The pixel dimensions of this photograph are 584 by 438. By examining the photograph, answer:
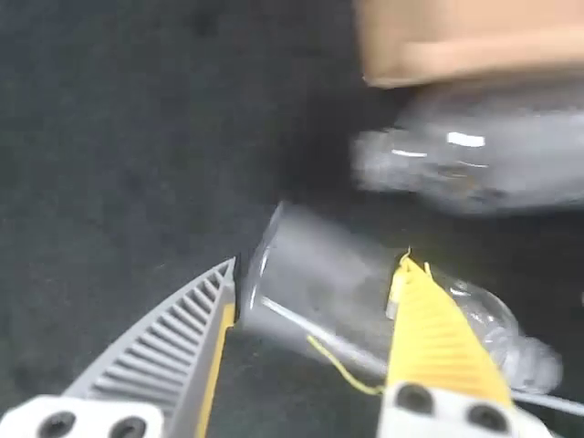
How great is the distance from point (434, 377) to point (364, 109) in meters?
0.096

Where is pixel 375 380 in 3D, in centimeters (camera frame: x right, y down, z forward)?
(3.8, 6.8, 17.0)

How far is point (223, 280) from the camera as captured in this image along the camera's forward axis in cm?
11.6

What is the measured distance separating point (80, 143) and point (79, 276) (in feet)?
0.175

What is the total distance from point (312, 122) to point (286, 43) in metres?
0.029

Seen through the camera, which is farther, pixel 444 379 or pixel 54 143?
pixel 54 143

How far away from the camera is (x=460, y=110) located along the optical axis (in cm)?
12.5

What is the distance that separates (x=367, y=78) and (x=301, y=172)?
0.134 feet

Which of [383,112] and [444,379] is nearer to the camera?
[444,379]

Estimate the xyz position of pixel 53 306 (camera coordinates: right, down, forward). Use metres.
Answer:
(-0.094, 0.038, 0.172)

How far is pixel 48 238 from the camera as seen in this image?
166 millimetres

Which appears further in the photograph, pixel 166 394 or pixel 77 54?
pixel 77 54

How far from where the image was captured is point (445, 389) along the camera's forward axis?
8.2 cm

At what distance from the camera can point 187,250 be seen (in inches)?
6.49

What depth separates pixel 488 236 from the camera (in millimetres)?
157

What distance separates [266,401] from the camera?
17.7cm

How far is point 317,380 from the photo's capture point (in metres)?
0.174
